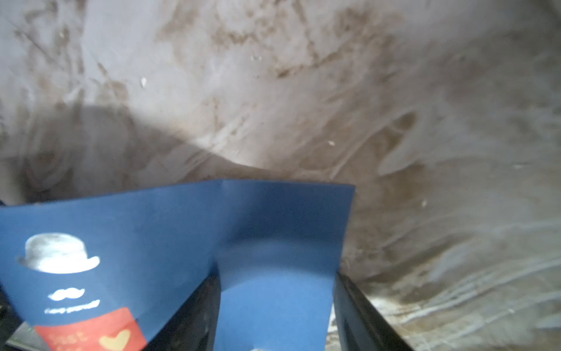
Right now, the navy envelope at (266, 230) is 30 mm from the gripper tips.
